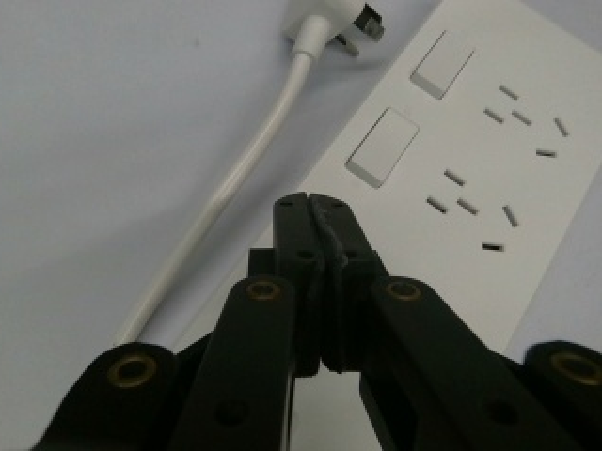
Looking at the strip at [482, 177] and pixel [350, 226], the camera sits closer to pixel [350, 226].
